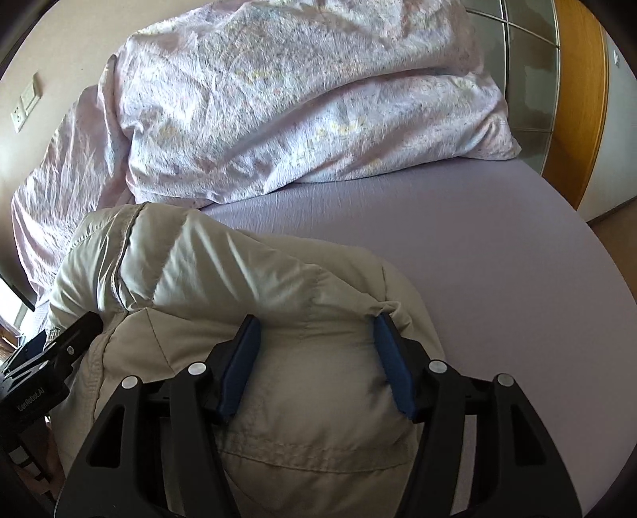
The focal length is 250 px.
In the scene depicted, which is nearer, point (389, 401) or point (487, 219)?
point (389, 401)

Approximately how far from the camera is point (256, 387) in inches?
3.58

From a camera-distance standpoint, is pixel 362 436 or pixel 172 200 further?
pixel 172 200

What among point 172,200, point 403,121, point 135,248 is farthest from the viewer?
point 172,200

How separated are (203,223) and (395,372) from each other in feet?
0.382

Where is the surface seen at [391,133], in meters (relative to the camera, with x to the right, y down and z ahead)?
(0.085, -0.142, 0.243)

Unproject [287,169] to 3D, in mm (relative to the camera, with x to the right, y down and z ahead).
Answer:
(-36, -108, 280)

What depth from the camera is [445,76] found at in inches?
8.71

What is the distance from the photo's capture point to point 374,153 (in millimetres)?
257

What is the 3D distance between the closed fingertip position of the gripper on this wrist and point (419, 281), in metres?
0.097

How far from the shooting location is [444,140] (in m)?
0.244

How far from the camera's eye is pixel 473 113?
226mm

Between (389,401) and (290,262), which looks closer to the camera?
(389,401)

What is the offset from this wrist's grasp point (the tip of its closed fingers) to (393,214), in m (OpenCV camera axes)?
(0.076, -0.081, 0.104)

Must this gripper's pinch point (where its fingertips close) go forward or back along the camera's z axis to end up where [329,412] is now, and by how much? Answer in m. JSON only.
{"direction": "back", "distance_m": 0.046}

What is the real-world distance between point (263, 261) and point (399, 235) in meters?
0.145

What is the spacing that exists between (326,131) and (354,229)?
12.4 cm

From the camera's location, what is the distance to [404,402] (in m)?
0.069

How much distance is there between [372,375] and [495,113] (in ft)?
1.169

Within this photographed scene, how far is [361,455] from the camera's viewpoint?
72mm

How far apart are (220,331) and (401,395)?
3.37 inches

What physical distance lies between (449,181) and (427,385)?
0.844 feet

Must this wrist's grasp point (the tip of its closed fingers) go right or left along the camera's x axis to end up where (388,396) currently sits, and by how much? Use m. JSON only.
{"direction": "right", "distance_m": 0.029}

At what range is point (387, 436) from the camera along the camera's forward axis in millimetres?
76

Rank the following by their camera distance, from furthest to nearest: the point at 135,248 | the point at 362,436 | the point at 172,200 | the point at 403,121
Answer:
the point at 172,200 > the point at 403,121 > the point at 135,248 > the point at 362,436

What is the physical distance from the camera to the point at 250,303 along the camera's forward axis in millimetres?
109

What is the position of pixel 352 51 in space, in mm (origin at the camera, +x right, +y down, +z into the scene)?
(40, -234, 201)
